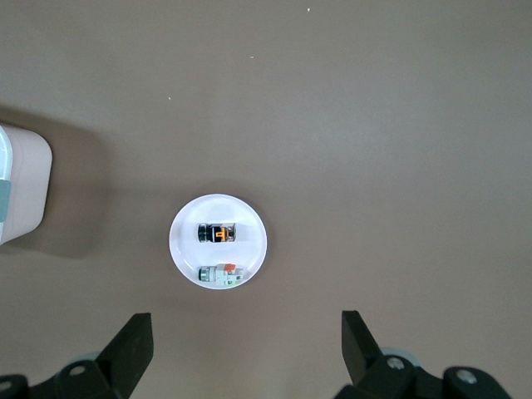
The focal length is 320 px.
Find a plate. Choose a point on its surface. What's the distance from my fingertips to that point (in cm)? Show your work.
Where the fingertips would meet: pixel (246, 317), depth ≈ 16.4 cm
Plate: pixel (214, 208), depth ≈ 60.6 cm
Ahead = object depth - fingertip depth = 60.6 - 16.4 = 44.2 cm
Right of the fingertips ≈ -8.9 cm
Down from the fingertips ≈ -4.6 cm
Distance = √(ahead² + right² + down²) = √(44.2² + (-8.9)² + (-4.6)²) = 45.3 cm
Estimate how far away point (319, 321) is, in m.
0.640
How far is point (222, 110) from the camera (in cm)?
59.0
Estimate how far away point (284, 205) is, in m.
0.612
